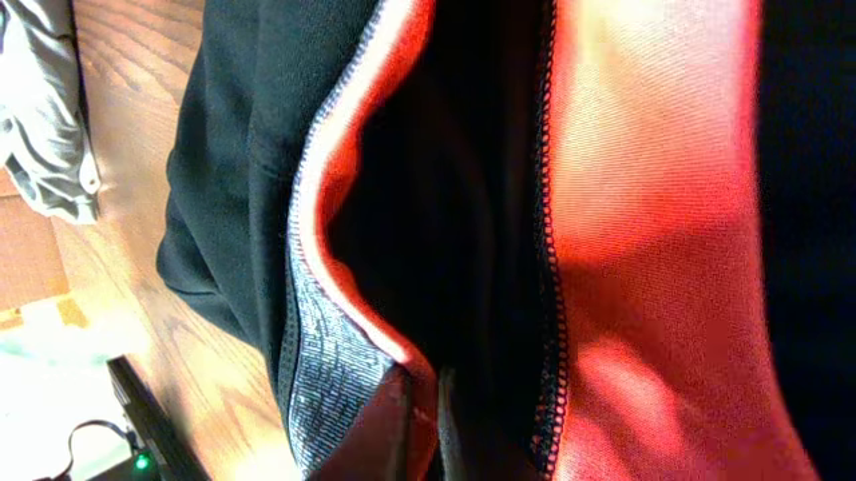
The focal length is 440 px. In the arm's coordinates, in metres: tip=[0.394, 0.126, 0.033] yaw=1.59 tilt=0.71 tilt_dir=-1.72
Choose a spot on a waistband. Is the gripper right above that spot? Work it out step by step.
Waistband: at (642, 267)
Spot straight below the gripper: (470, 361)
Error right in the image ≈ 0.032 m
Error up in the image ≈ 0.027 m
Image right, in the arm's axes = (cos(yaw), sin(yaw)) = (cos(1.59), sin(1.59)) = (-0.019, 1.000)
Image up, in the arm's axes = (-sin(yaw), cos(yaw)) = (-1.000, -0.019)
Move = error right · image right + error up · image up = 0.032 · (-0.019, 1.000) + 0.027 · (-1.000, -0.019) = (-0.028, 0.031) m
Target = tip + move = (0.394, 0.126) + (-0.028, 0.031) = (0.366, 0.157) m
Length of the move = √((-0.028)² + 0.031²) = 0.042 m
Lined up (within 0.02 m)? 0.042 ≥ 0.02, so no
